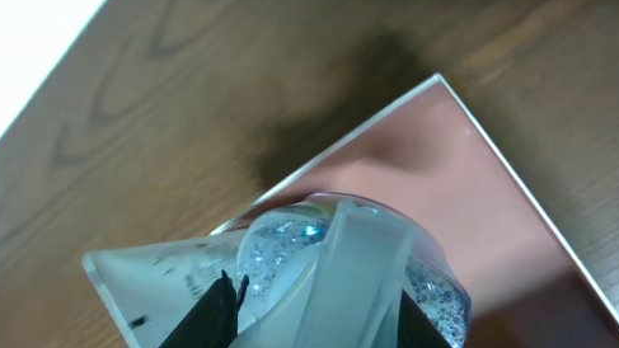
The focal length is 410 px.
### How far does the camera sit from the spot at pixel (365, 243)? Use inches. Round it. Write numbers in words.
Four inches

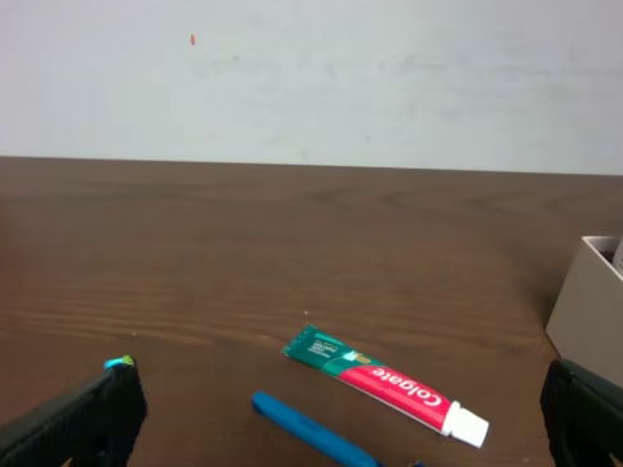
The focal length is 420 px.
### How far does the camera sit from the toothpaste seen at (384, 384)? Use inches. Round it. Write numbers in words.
Eleven inches

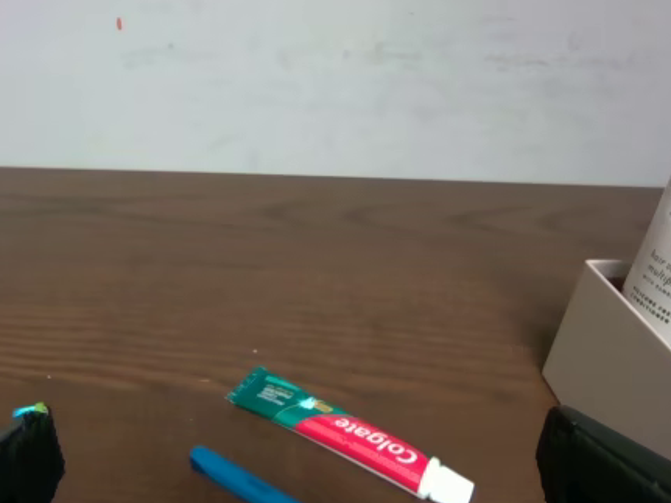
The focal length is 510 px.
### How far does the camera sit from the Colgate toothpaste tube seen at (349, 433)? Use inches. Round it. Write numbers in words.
Eleven inches

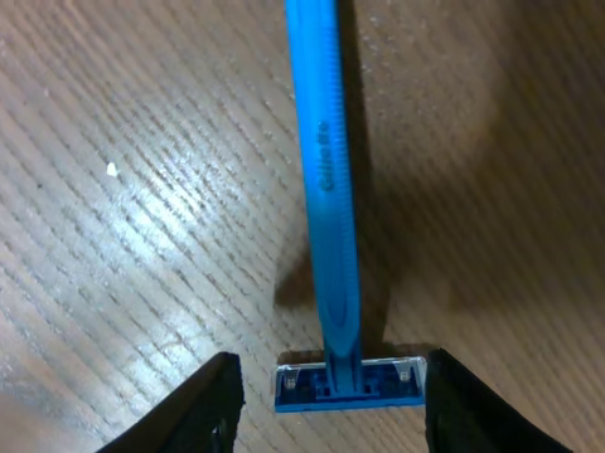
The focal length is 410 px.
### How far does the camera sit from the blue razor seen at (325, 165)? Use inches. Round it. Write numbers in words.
Three inches

